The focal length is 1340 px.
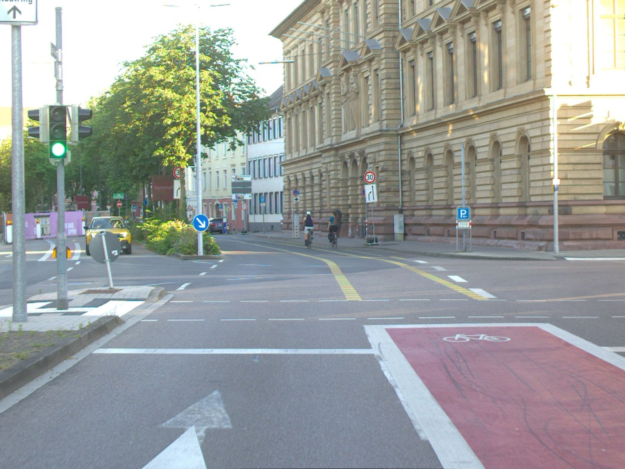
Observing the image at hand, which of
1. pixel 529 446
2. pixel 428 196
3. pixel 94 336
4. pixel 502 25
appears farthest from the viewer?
pixel 428 196

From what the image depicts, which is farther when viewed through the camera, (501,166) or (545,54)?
(501,166)

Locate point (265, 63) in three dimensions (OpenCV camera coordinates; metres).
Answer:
(-2.11, -7.62, 60.24)

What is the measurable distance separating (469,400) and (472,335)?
5.56 meters

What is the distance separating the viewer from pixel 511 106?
53195 mm

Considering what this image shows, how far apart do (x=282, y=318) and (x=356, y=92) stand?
200ft

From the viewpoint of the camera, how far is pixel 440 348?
1492cm

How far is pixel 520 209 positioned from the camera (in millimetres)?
52500

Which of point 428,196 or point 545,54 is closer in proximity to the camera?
point 545,54

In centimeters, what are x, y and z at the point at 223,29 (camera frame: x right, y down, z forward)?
(-399, -911, 5991)

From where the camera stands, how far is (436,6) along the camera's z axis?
6501 cm

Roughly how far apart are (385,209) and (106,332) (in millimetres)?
56328

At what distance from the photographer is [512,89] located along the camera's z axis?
53616 mm

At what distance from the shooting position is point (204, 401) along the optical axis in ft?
35.5

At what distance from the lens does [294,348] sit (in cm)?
1495

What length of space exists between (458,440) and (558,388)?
3057mm

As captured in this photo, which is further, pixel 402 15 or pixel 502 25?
pixel 402 15

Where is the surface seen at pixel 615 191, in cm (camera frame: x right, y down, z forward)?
(1090, -152, 4803)

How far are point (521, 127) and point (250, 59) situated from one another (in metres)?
14.0

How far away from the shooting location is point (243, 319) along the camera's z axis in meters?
18.9

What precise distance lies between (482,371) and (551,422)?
2994 mm

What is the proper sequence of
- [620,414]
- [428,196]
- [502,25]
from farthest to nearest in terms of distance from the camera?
[428,196], [502,25], [620,414]

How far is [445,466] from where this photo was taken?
813 cm
